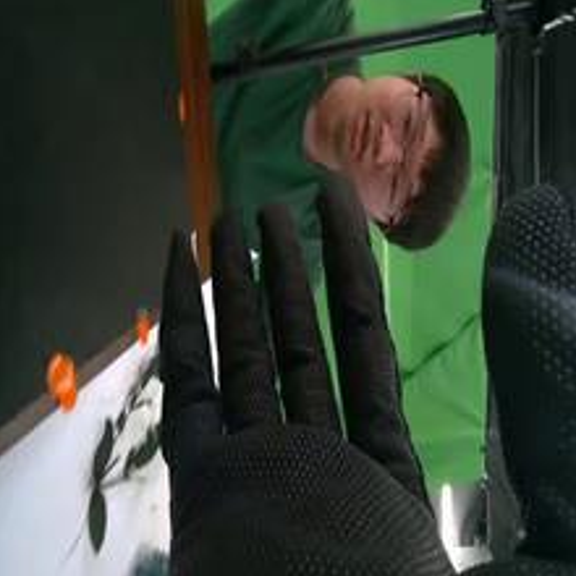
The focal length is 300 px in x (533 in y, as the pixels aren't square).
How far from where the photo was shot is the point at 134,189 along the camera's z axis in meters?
0.235

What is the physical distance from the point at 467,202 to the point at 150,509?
4.890 ft

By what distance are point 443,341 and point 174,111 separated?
4.602ft

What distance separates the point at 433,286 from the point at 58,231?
1.451 metres

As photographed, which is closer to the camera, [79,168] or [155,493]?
[79,168]

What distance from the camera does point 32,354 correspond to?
0.142m

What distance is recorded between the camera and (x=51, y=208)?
0.512 feet

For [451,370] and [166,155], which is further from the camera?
[451,370]

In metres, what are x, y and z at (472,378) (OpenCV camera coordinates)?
(0.889, 0.244, 1.414)

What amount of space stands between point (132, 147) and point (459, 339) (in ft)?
4.930

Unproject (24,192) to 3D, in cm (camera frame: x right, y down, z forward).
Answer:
(-12.8, -2.6, 14.2)

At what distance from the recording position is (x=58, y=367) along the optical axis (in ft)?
0.513

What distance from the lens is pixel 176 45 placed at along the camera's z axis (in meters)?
0.335

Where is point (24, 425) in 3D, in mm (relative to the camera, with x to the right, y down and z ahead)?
(-123, 36, 137)

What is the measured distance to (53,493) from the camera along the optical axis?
15.1 centimetres

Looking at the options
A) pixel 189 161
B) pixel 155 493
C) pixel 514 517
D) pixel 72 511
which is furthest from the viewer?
pixel 514 517

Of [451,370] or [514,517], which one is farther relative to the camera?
[514,517]

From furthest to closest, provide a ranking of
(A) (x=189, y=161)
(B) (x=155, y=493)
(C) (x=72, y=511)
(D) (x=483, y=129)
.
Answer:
(D) (x=483, y=129) > (A) (x=189, y=161) > (B) (x=155, y=493) > (C) (x=72, y=511)

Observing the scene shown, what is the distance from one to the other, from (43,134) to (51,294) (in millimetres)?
47

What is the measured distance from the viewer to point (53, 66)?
6.40 inches

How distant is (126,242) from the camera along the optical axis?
0.724ft

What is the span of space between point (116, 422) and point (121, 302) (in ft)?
0.155

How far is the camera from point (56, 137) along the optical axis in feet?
0.530
